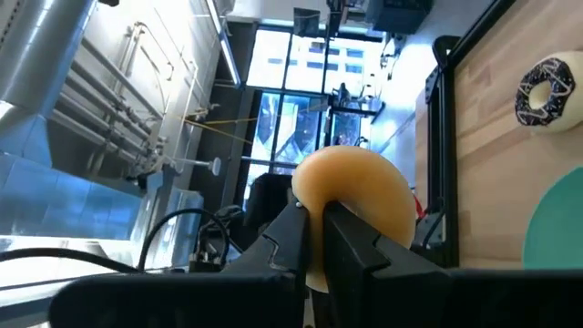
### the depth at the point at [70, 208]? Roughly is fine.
About 209cm.

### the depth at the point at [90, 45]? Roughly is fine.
About 238cm.

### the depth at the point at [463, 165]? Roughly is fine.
About 49cm.

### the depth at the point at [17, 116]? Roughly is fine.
About 158cm.

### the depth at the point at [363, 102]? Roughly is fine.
About 484cm.

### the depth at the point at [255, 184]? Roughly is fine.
About 23cm.

